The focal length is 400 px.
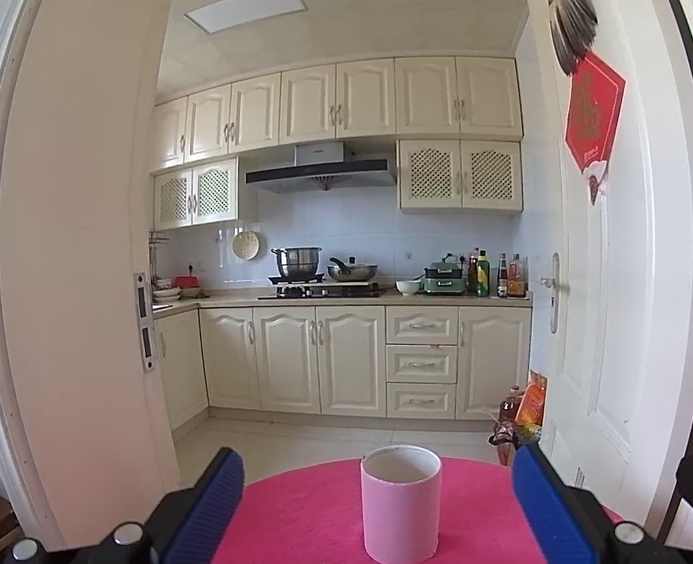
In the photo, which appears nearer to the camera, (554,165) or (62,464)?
(62,464)

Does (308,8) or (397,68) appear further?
(397,68)

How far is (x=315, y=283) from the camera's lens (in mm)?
2530

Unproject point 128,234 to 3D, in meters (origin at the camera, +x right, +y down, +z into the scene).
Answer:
(-0.303, -0.076, 0.501)

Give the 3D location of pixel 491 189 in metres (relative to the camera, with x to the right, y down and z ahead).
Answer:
(0.877, -0.591, 2.326)

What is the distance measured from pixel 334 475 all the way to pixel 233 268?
2.66m

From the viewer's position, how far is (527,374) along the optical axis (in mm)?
2087

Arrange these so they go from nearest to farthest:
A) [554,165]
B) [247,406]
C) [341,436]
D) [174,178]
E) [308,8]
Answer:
[554,165] → [308,8] → [341,436] → [247,406] → [174,178]

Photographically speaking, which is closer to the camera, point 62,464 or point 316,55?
point 62,464

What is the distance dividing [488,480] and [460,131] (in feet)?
7.18

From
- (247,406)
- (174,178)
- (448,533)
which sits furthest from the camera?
(174,178)

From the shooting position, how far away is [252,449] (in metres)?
2.08

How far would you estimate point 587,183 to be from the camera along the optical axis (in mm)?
833

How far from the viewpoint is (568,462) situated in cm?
87.8

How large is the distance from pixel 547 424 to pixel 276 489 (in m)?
1.02

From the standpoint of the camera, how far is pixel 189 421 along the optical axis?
2.34m

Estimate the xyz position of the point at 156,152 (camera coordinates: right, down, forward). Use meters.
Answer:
(-1.453, -1.036, 2.736)

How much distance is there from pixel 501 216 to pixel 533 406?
4.346 feet

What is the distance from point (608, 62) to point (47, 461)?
1.13m

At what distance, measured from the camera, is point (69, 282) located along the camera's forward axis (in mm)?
390

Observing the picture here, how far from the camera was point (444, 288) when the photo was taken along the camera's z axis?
2322 millimetres

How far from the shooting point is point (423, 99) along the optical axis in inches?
89.84

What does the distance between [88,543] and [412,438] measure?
2.03 m
